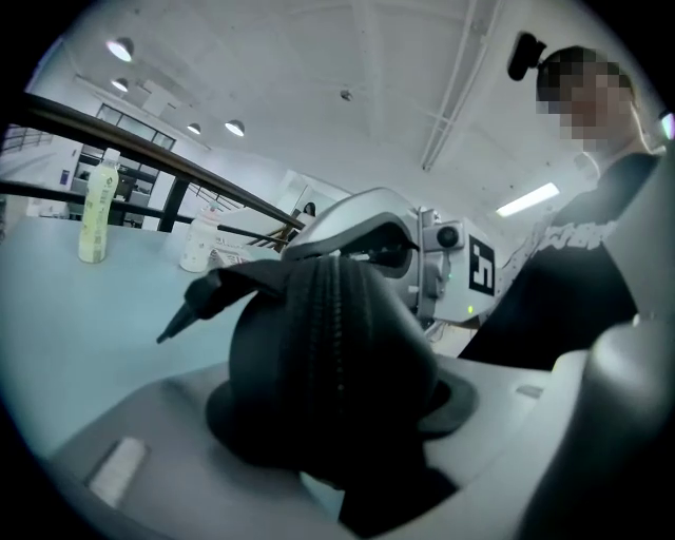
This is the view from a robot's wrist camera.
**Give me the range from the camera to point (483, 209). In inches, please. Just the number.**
105.9

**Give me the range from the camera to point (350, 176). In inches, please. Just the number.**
127.6

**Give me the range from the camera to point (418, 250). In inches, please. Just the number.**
5.2

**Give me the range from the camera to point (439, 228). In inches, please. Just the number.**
5.0

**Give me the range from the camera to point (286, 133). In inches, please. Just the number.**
131.6

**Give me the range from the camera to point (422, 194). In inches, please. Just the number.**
117.3

